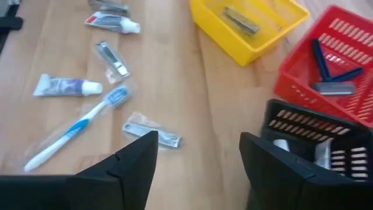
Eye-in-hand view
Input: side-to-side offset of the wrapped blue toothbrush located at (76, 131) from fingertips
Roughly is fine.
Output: 15 centimeters left
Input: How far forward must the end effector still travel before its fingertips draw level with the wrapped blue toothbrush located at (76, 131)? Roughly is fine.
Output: ~12 centimeters
